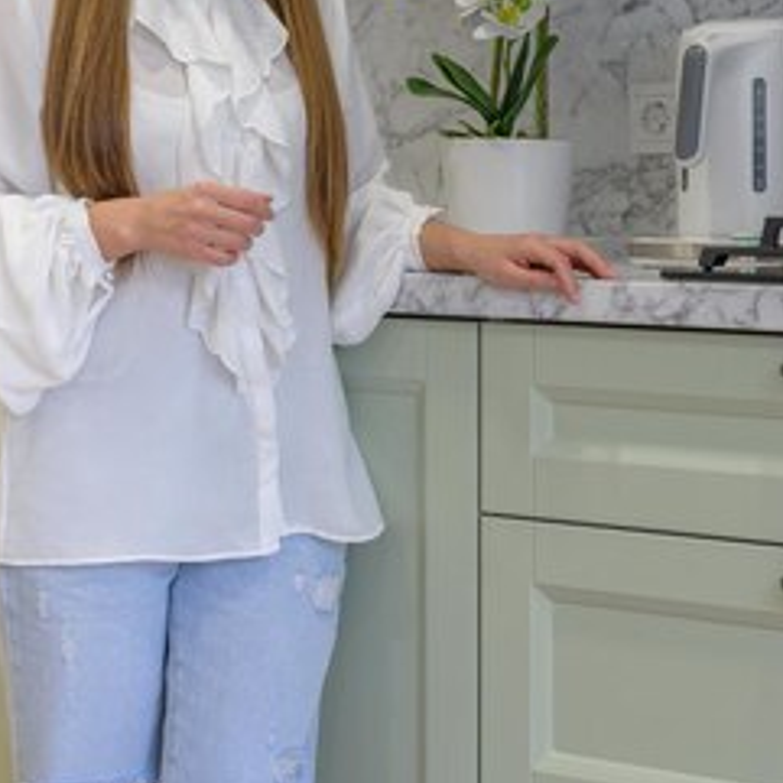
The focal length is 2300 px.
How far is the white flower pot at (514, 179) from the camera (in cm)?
237.5
